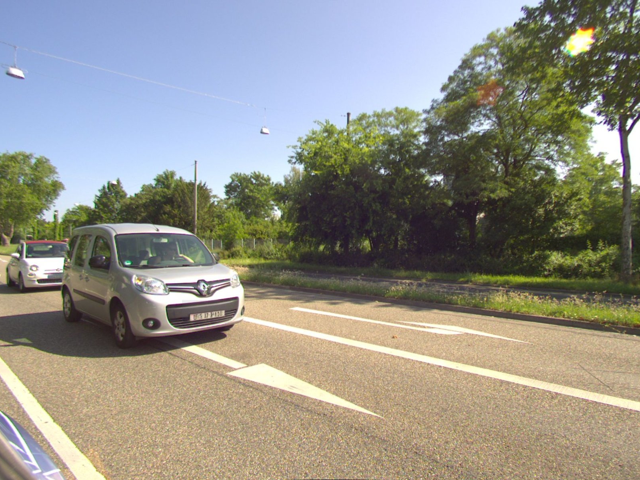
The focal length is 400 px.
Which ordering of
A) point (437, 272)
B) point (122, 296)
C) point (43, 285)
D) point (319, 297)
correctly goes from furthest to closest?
point (437, 272) > point (43, 285) > point (319, 297) > point (122, 296)

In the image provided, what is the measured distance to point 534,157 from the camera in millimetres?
22876

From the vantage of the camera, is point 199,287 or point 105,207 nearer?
point 199,287

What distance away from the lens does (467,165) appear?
22.5 m

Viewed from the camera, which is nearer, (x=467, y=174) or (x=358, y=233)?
(x=467, y=174)

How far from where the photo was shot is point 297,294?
11306 millimetres

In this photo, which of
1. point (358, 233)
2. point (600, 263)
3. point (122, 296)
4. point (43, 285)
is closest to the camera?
point (122, 296)

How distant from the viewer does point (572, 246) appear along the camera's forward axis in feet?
70.4

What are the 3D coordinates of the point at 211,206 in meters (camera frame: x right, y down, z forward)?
(-14.20, -4.31, 52.68)

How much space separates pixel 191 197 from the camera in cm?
5139

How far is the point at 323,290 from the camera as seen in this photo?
1115 centimetres

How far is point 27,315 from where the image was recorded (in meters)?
8.40

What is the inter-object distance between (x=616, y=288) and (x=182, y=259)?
46.1ft

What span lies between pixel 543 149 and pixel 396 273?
10697mm

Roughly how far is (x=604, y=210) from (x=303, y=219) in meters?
17.2

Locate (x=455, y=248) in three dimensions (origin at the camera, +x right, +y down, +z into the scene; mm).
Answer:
(8147, 489, 23785)

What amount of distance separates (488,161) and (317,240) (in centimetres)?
1084

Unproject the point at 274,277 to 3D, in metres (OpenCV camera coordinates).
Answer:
(-1.50, 1.19, 13.29)

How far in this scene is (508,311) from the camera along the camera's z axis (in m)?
7.70

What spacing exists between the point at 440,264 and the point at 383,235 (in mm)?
4493

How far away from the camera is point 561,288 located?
1435 centimetres

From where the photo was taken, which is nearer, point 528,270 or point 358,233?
point 528,270

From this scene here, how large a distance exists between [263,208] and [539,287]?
54.9m
